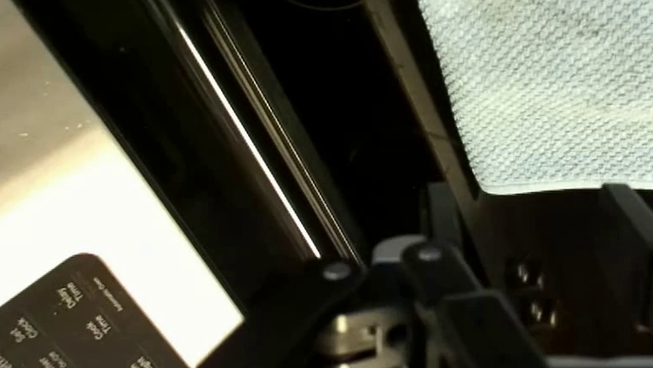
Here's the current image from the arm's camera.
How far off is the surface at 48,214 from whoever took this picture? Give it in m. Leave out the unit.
0.361
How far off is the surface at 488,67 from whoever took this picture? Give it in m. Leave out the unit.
0.318
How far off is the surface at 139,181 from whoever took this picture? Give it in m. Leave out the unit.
0.387
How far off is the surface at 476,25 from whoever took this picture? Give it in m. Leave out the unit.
0.307
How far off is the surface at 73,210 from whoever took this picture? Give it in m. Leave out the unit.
0.368
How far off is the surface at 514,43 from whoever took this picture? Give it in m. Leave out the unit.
0.302
